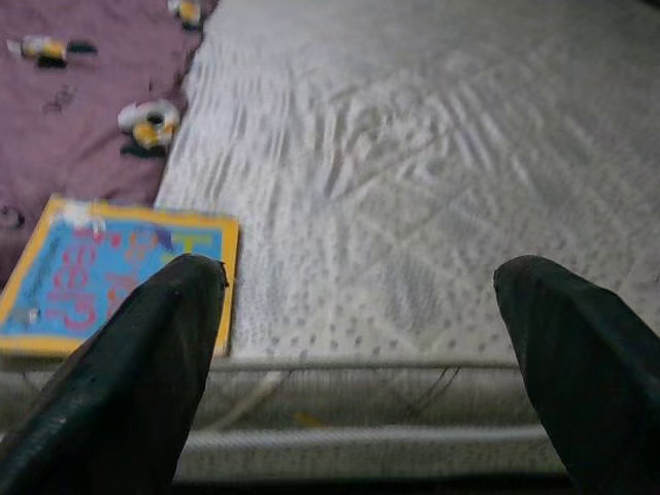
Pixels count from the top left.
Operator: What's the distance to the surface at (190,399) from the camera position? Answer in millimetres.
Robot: About 80 millimetres.
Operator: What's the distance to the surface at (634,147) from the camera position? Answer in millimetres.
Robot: About 650 millimetres.
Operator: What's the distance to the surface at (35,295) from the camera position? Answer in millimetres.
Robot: About 353 millimetres.
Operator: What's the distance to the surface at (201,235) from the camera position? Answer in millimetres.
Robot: About 434 millimetres.
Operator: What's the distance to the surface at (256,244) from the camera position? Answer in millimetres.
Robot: About 451 millimetres.
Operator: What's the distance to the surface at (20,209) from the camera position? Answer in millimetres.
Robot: About 396 millimetres.
